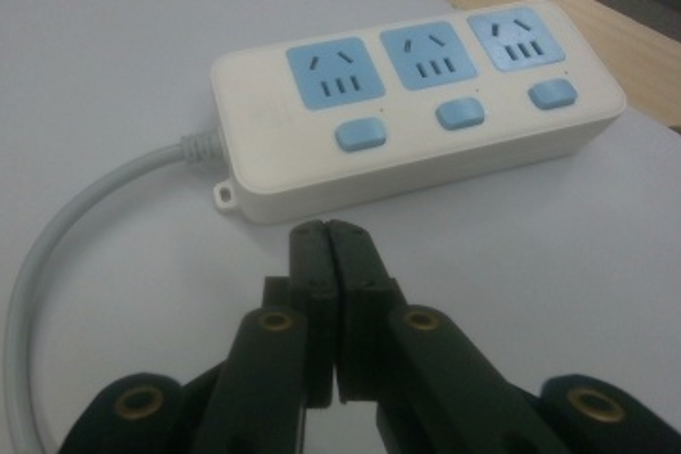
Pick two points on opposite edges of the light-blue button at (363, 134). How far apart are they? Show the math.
True span ≈ 1.8 cm
Edge pixels: (338, 139), (384, 130)
Apparent span = √((384 − 338)² + (139 − 130)²) = 47 px
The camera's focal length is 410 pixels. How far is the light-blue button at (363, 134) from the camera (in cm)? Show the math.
Depth = focal length × true span / apparent span = 410 × 1.8 / 47 = 15.7 cm
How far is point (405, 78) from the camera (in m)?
0.170
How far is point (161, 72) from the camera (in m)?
0.208
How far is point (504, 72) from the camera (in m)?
0.173
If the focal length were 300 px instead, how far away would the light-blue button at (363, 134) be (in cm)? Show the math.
Depth = focal length × true span / apparent span = 300 × 1.8 / 47 = 11.5 cm
